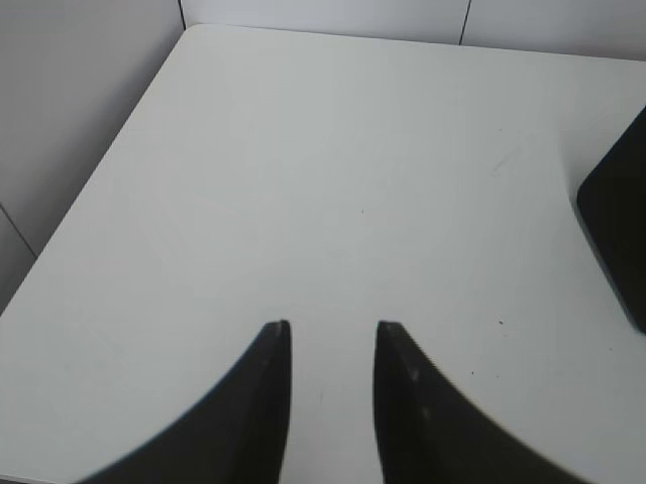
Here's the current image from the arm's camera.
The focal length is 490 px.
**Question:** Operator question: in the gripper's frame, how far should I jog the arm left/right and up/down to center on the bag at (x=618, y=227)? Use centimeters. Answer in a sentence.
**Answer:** The in-plane displacement from the gripper axis to the bag at (x=618, y=227) amounts to 22.2 cm to the right and 6.2 cm down.

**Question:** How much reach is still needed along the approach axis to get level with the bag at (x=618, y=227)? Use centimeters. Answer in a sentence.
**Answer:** The forward distance from the fingertips along the gripper's pointing direction to the bag at (x=618, y=227) is 26.3 cm.

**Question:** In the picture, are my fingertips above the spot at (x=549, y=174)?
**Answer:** No.

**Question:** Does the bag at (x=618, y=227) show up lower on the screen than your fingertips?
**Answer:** No.

